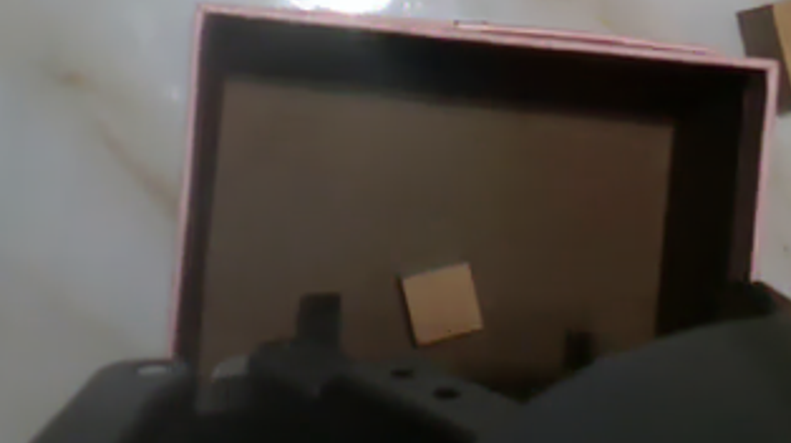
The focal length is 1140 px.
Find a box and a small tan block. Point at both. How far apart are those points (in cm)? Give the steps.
Box: pixel (540, 157), depth ≈ 35.7 cm
Small tan block: pixel (439, 290), depth ≈ 34.8 cm
Gap across the image ≈ 5.1 cm
Depth gap = 35.7 - 34.8 = 0.9 cm
Total distance = sqrt(gap across the image^2 + depth gap^2) = sqrt(5.1^2 + 0.9^2) = 5.2 cm
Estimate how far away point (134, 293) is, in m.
0.36
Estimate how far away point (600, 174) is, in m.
0.36
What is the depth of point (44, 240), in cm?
35.6
